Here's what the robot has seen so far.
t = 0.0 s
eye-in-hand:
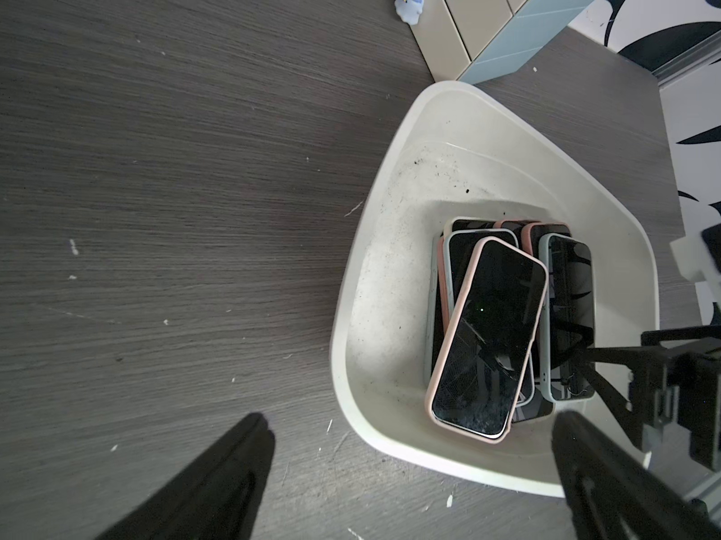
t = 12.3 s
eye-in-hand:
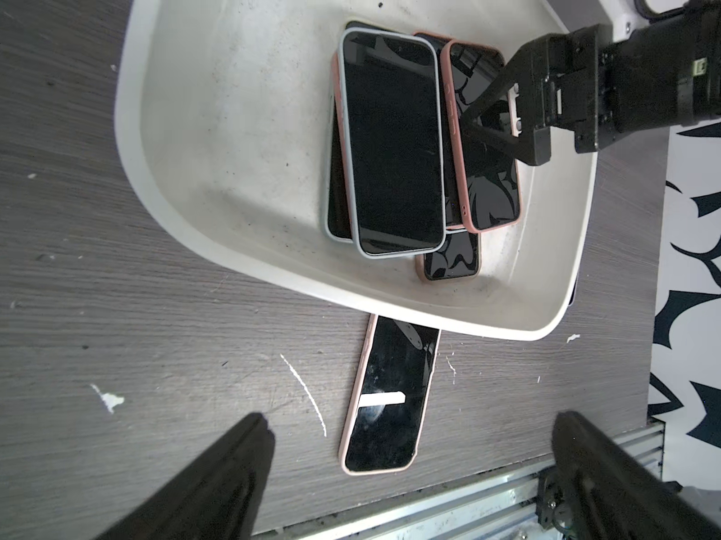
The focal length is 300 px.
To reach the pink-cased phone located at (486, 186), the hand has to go right.
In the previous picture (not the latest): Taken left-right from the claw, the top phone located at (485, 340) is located 7 centimeters to the right.
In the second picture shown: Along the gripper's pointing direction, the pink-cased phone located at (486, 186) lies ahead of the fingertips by 20 centimeters.
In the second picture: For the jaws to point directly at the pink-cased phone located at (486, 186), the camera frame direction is up.
